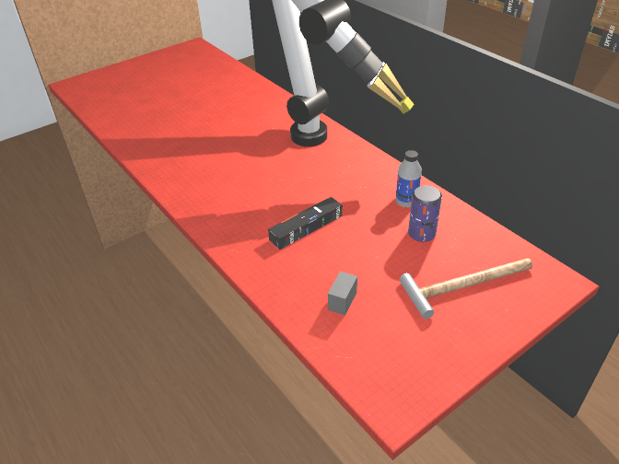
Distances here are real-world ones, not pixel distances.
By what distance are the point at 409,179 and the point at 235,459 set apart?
1.03 meters

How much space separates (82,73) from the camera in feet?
6.80

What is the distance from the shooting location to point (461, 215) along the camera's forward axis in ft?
4.70

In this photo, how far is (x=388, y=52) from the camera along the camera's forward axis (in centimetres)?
183.3

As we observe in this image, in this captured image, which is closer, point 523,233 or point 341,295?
point 341,295

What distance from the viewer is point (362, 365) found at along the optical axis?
1111mm

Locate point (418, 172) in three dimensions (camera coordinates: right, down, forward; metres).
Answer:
(0.264, -0.143, 1.400)

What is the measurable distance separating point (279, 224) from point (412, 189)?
1.110 ft

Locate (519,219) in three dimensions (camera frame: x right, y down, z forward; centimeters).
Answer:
(61.2, -3.6, 168.8)

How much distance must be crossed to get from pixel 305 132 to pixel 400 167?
0.37 metres

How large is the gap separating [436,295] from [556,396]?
944 millimetres

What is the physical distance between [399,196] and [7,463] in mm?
1466

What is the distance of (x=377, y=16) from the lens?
180.2 cm

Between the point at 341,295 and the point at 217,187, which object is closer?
the point at 341,295

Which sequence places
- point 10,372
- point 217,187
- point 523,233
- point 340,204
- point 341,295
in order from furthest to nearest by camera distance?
point 10,372 → point 523,233 → point 217,187 → point 340,204 → point 341,295

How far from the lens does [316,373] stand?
1.11m

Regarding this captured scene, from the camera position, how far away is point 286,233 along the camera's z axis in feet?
4.41

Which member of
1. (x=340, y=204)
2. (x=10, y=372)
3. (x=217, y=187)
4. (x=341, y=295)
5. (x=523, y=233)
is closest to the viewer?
(x=341, y=295)

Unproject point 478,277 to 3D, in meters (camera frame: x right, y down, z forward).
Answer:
(0.362, 0.098, 1.242)

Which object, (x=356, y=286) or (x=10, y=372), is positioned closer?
(x=356, y=286)

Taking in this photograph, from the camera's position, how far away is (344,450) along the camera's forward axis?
181.1cm

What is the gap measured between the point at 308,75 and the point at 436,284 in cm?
69.5

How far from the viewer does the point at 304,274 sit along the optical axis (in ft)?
4.25
